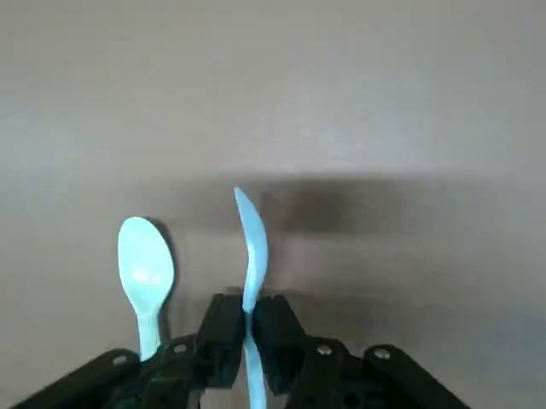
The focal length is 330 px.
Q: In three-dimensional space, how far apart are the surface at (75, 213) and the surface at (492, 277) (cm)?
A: Approx. 23.0 cm.
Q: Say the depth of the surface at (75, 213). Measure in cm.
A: Approx. 19.5 cm.
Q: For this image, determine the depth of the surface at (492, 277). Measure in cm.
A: Approx. 15.9 cm.
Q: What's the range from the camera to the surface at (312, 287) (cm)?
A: Approx. 17.5 cm.
